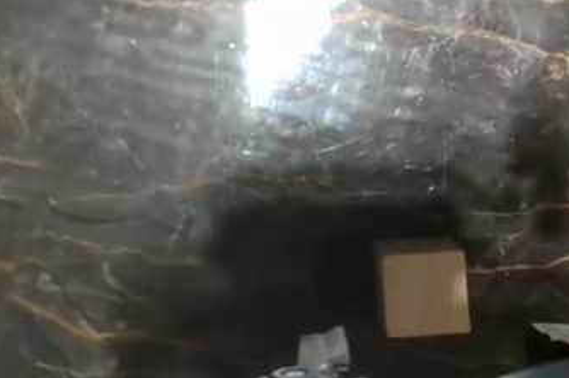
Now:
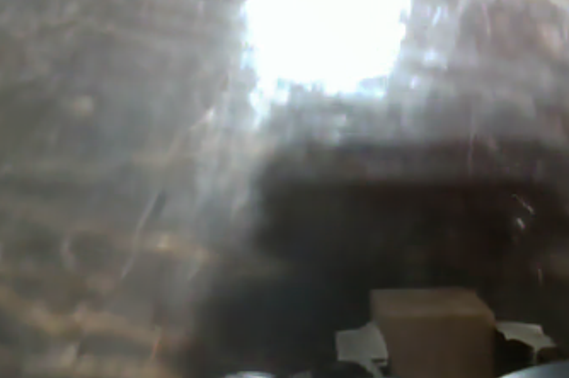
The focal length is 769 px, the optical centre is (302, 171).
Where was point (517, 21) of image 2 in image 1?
[475, 61]
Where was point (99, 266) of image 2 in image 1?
[136, 281]
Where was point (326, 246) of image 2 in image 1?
[329, 254]
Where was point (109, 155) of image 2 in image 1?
[142, 186]
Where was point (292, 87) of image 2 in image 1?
[295, 122]
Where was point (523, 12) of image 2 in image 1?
[480, 54]
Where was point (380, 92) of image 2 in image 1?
[368, 124]
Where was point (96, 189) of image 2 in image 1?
[131, 215]
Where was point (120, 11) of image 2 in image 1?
[148, 64]
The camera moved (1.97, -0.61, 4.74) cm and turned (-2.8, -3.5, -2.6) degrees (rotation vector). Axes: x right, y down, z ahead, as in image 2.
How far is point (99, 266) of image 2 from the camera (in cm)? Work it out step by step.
Match in image 1: (136, 281)
Lens distortion: small
Without the rotation = (136, 281) rotated by (2.8, 3.5, 2.6) degrees = (181, 235)
Parallax in x = 181 - 99 = 82 px
Pixels from centre = 181 - 302 = -121 px
Depth = (focal length · move right - pixels from centre · move ahead) / parallax = (769 · 1.97 - (-121) · 4.74) / 82 = (1514.93 - (-573.54)) / 82 = 2088.47 / 82 = 25.5 cm
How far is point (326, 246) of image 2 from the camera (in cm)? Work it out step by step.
Match in image 1: (329, 254)
Lens distortion: small
Without the rotation = (329, 254) rotated by (2.8, 3.5, 2.6) degrees = (373, 219)
Parallax in x = 373 - 326 = 47 px
Pixels from centre = 373 - 302 = 71 px
Depth = (focal length · move right - pixels from centre · move ahead) / parallax = (769 · 1.97 - 71 · 4.74) / 47 = (1514.93 - 336.54) / 47 = 1178.39 / 47 = 25.1 cm
